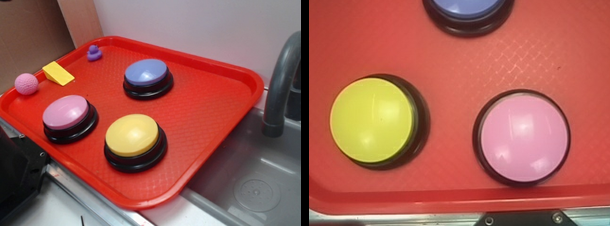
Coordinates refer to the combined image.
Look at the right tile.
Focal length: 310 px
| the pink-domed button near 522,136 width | 0.083 m |
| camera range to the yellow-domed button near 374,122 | 0.256 m |
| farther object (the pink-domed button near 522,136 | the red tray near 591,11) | the red tray |
